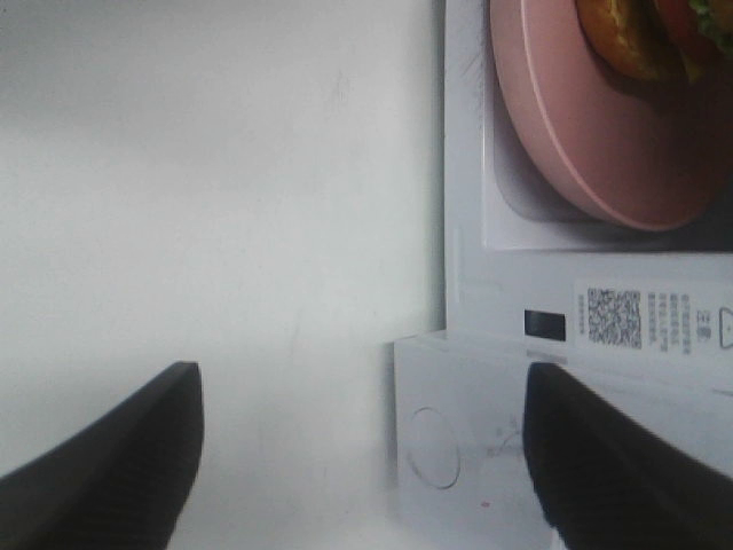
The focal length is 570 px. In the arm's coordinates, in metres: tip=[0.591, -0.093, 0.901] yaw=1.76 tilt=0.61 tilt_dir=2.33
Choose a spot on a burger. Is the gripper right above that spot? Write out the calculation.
Burger: at (649, 39)
Going straight down, the gripper lands at: (185, 310)
Error right in the image ≈ 0.216 m
Error up in the image ≈ 0.132 m
Image right, in the arm's axes = (cos(yaw), sin(yaw)) = (cos(1.76), sin(1.76)) = (-0.188, 0.982)
Image up, in the arm's axes = (-sin(yaw), cos(yaw)) = (-0.982, -0.188)
Move = error right × image right + error up × image up = 0.216 × (-0.188, 0.982) + 0.132 × (-0.982, -0.188) = (-0.170, 0.187) m
Target = tip + move = (0.591, -0.093) + (-0.170, 0.187) = (0.421, 0.094) m
Length of the move = √((-0.170)² + 0.187²) = 0.253 m
Lined up (within 0.02 m)? 0.253 ≥ 0.02, so no
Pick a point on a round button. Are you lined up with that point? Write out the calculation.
Round button: at (433, 455)
Going straight down, the gripper lands at: (185, 310)
Error right in the image ≈ 0.102 m
Error up in the image ≈ -0.069 m
Image right, in the arm's axes = (cos(yaw), sin(yaw)) = (cos(1.76), sin(1.76)) = (-0.188, 0.982)
Image up, in the arm's axes = (-sin(yaw), cos(yaw)) = (-0.982, -0.188)
Move = error right × image right + error up × image up = 0.102 × (-0.188, 0.982) + (-0.069) × (-0.982, -0.188) = (0.049, 0.113) m
Target = tip + move = (0.591, -0.093) + (0.049, 0.113) = (0.640, 0.020) m
Length of the move = √(0.049² + 0.113²) = 0.123 m
Lined up (within 0.02 m)? 0.123 ≥ 0.02, so no
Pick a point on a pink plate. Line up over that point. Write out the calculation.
Pink plate: at (635, 151)
Going straight down, the gripper lands at: (185, 310)
Error right in the image ≈ 0.220 m
Error up in the image ≈ 0.077 m
Image right, in the arm's axes = (cos(yaw), sin(yaw)) = (cos(1.76), sin(1.76)) = (-0.188, 0.982)
Image up, in the arm's axes = (-sin(yaw), cos(yaw)) = (-0.982, -0.188)
Move = error right × image right + error up × image up = 0.220 × (-0.188, 0.982) + 0.077 × (-0.982, -0.188) = (-0.117, 0.202) m
Target = tip + move = (0.591, -0.093) + (-0.117, 0.202) = (0.474, 0.109) m
Length of the move = √((-0.117)² + 0.202²) = 0.233 m
Already lined up (within 0.02 m)? 0.233 ≥ 0.02, so no
